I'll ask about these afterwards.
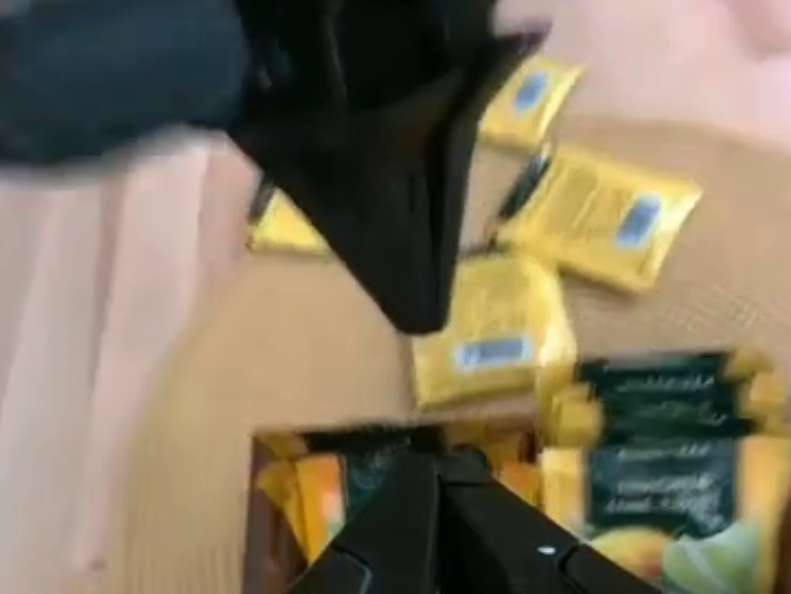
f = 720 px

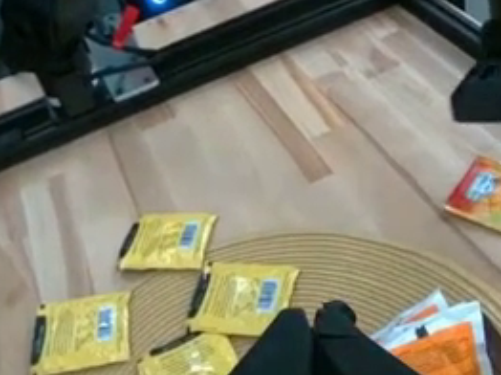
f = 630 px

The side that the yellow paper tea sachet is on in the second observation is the left.
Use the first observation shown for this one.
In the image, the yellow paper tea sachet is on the right.
